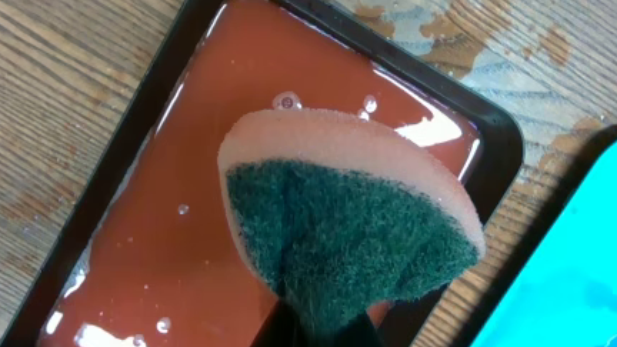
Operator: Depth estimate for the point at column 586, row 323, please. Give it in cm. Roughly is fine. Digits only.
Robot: 29
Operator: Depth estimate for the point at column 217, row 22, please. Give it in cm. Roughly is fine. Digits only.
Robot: 26
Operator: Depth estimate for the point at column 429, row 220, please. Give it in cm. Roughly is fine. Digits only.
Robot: 9
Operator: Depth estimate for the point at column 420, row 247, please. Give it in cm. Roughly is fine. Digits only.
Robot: 9
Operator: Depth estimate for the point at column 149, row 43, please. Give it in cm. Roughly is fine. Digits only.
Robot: 26
